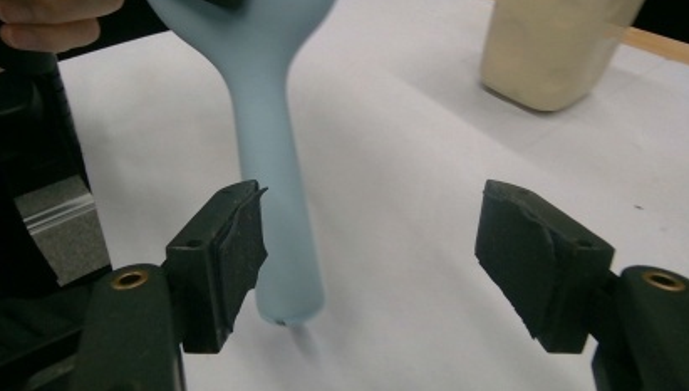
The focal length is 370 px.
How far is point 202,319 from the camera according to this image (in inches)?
2.77

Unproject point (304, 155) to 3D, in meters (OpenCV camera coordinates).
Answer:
(-0.030, -0.030, 0.274)

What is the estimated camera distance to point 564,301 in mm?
73

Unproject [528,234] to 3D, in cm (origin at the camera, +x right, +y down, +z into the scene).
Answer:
(4.1, 0.9, 8.2)

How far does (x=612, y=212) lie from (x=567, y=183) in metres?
0.031

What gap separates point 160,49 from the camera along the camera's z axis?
16.12 inches

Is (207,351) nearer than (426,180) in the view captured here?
Yes

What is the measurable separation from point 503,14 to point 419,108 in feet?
0.297

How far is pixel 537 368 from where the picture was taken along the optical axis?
0.546 feet

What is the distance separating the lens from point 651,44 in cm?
38.9

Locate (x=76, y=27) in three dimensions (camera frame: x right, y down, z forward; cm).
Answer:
(-12.2, -7.6, 16.3)

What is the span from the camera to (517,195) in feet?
0.301

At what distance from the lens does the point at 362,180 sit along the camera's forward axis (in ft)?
0.834

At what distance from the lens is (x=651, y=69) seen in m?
0.336

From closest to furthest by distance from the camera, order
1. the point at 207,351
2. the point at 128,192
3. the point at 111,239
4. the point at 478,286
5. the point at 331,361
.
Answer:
the point at 207,351 → the point at 331,361 → the point at 478,286 → the point at 111,239 → the point at 128,192

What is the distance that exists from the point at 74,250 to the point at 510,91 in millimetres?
1133

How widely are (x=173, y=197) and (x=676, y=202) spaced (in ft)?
1.076

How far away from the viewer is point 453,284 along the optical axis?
197 millimetres

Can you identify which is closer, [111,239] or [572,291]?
[572,291]

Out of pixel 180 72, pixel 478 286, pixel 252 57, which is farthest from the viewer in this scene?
pixel 180 72

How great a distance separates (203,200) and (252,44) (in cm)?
15.3

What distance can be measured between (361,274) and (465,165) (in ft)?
0.379

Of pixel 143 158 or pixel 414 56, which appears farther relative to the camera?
pixel 414 56
